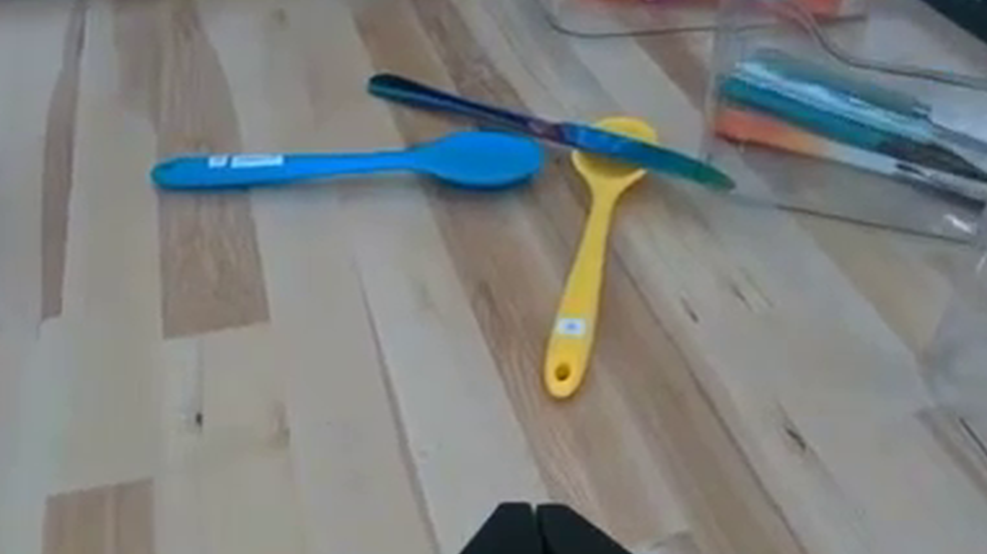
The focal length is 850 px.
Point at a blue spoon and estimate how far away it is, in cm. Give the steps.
Pixel: (475, 159)
Edges: (172, 160), (542, 160)
Size in pixels = 542 - 172 = 370 px
Actual size ≈ 19.1 cm
Distance from the camera = focal length × actual size / size in pixels = 850 × 19.1 / 370 = 43.9 cm
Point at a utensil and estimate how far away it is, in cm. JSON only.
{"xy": [395, 89], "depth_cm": 49.8}
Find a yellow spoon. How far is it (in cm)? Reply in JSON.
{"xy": [607, 174], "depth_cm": 42.9}
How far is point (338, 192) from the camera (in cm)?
43.6
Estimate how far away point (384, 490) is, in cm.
31.0
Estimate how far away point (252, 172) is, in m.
0.43
